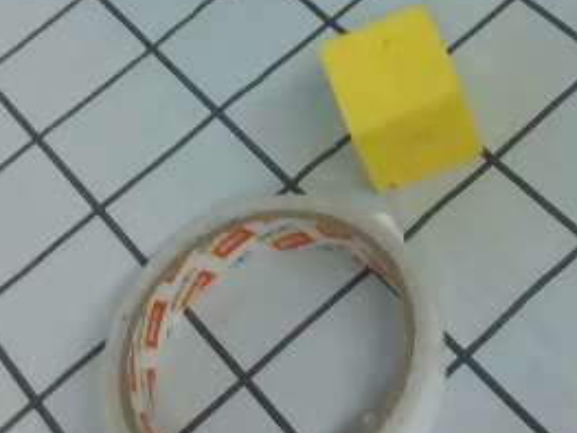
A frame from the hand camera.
Would a 6 cm slot accommodate the yellow cube widthwise? Yes or no? Answer: yes
